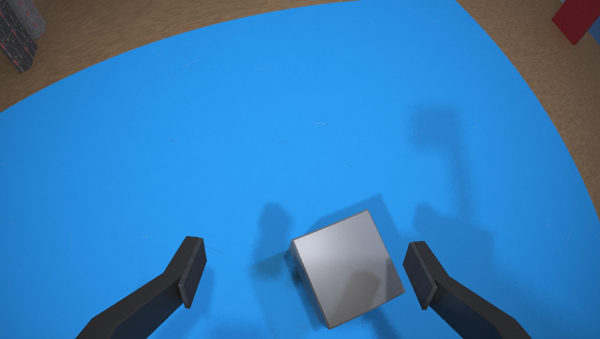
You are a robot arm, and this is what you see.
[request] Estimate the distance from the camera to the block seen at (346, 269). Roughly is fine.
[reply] Approx. 152 millimetres.
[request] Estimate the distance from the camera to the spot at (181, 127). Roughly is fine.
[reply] Approx. 227 millimetres.
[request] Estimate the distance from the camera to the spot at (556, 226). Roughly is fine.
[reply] Approx. 214 millimetres.
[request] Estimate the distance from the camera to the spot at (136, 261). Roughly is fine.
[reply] Approx. 181 millimetres.
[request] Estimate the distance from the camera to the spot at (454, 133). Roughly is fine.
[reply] Approx. 246 millimetres.
